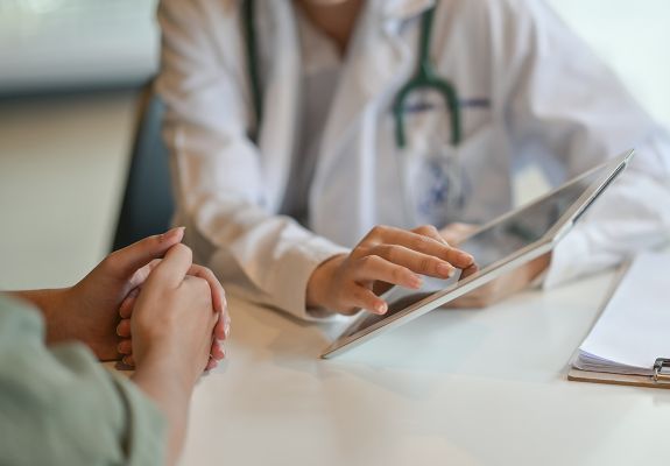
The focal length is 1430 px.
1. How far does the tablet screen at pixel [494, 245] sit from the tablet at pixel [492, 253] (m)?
0.017 m
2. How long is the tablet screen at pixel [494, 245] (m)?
0.197 m
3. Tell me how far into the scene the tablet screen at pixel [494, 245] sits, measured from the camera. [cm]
92.8 cm
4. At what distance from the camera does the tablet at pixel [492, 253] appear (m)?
0.913 m
